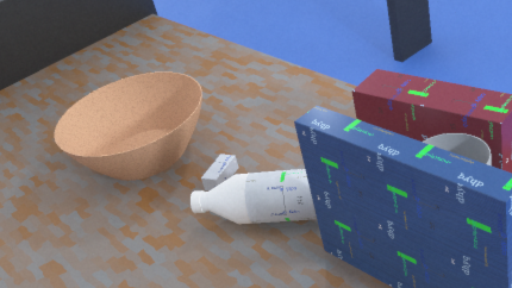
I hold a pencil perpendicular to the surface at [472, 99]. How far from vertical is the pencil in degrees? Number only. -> 0
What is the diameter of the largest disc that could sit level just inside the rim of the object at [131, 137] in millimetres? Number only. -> 236
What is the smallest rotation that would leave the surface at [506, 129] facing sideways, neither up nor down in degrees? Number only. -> 0
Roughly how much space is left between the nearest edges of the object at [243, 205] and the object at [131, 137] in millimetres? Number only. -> 103
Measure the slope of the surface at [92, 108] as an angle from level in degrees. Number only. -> 64
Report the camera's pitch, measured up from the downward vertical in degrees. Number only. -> 57
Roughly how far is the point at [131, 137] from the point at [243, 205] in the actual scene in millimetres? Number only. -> 368
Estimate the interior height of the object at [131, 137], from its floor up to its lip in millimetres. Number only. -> 83
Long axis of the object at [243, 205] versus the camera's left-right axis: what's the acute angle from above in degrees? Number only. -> 10
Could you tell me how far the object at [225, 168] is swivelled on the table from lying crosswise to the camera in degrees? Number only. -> 63
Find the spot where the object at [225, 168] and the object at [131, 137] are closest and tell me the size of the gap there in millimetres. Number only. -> 59
